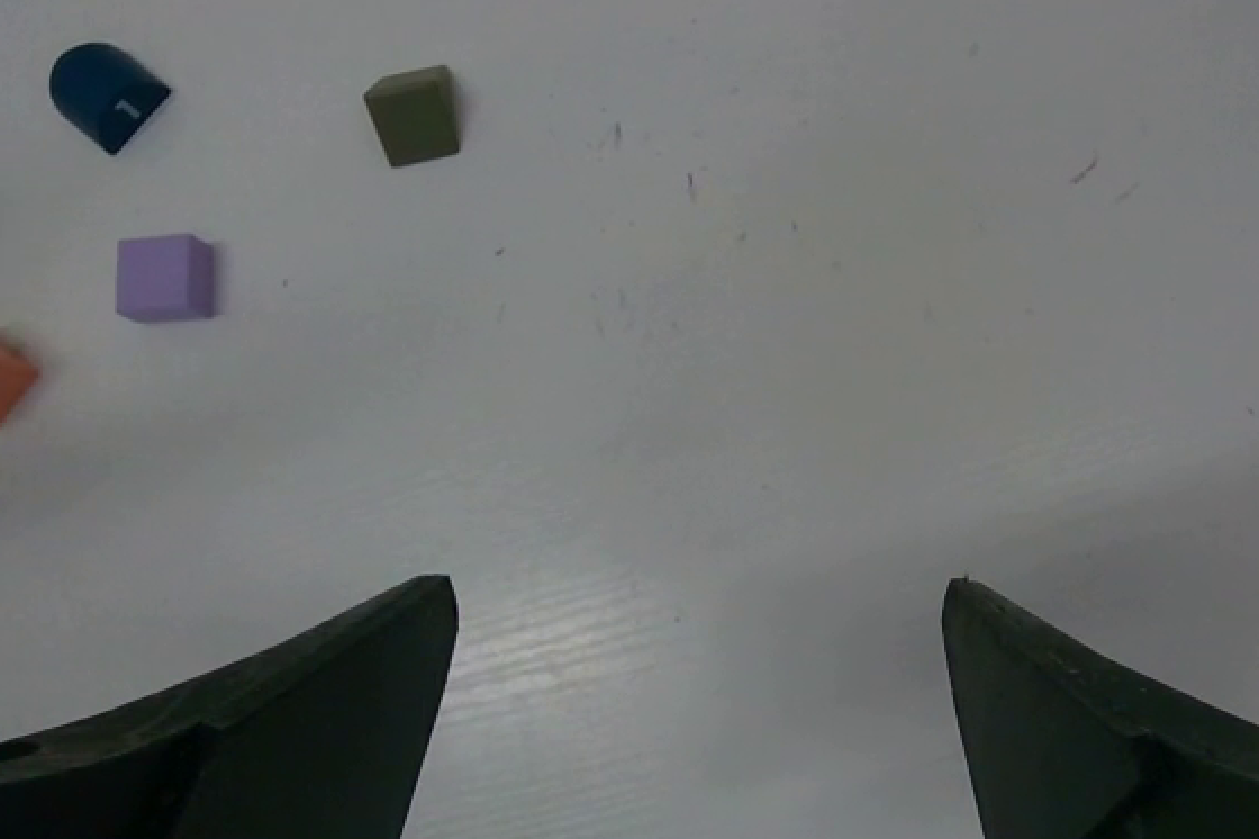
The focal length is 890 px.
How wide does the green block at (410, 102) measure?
3 centimetres.
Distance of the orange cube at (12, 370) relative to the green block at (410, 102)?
18 centimetres.
